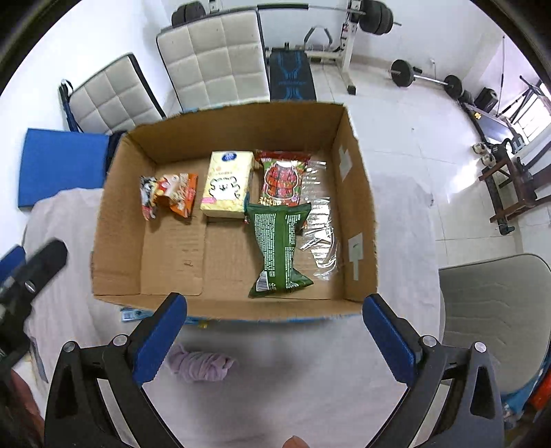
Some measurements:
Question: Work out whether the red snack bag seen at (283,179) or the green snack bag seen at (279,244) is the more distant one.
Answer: The red snack bag.

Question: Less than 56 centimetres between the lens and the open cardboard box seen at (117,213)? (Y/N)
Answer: Y

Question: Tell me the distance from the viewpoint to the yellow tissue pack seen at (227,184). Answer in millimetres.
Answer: The yellow tissue pack seen at (227,184) sits about 271 millimetres away.

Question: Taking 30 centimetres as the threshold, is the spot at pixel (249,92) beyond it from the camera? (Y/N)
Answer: Y

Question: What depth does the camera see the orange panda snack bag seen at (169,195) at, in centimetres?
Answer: It's about 26.6 centimetres away.

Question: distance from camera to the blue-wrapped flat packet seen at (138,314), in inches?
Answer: Somewhere near 10.6 inches.

